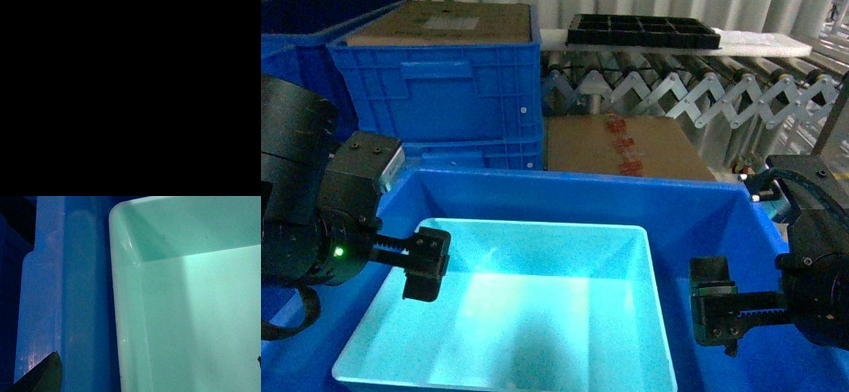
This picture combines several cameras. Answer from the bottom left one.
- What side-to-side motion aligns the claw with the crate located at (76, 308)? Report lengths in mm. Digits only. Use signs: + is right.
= -42
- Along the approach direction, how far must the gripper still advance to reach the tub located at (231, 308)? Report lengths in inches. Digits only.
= 5.1
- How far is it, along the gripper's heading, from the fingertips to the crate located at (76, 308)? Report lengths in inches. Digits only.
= 1.3
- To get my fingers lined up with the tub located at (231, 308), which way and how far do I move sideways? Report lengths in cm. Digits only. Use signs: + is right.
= +7.9
